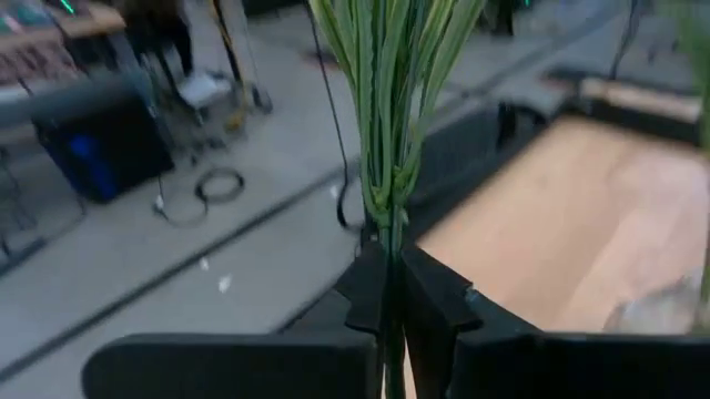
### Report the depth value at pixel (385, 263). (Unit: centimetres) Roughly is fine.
Around 9 centimetres.

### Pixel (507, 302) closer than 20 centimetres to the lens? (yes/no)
no

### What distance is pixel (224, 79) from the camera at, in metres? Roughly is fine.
Pixel (224, 79) sits about 2.98 metres away.

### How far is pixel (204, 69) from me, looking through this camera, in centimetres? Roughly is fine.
Depth: 318 centimetres.

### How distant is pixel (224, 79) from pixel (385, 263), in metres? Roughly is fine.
Straight line: 3.27 metres.

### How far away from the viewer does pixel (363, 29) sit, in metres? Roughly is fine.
0.10 metres, roughly.

